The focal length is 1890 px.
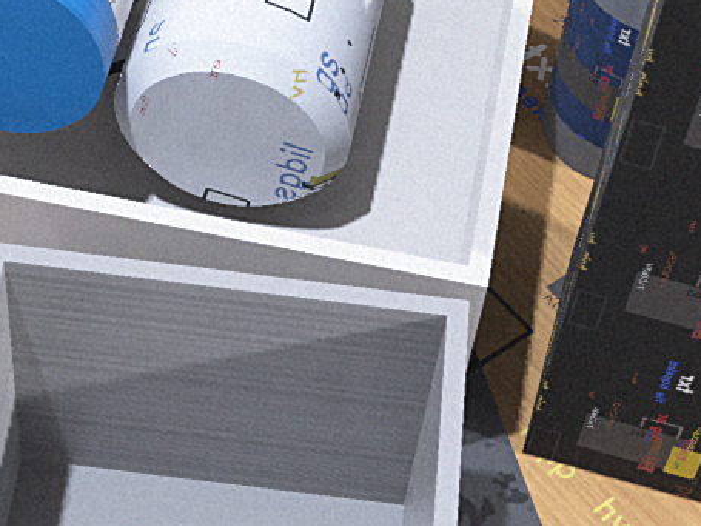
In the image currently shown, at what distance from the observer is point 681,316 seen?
45.1cm

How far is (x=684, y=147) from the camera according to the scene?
1.334ft

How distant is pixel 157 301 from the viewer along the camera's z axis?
43.3cm

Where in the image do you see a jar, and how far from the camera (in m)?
[261, 22], 0.500 m

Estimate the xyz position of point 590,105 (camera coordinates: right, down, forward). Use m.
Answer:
(0.070, -0.046, 0.553)

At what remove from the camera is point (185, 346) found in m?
0.446

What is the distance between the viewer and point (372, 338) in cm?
43.7

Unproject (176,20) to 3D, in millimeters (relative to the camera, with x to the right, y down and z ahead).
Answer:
(-47, -65, 505)

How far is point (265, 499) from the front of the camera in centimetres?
49.3

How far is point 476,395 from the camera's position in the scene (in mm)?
523

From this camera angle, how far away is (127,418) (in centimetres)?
47.4
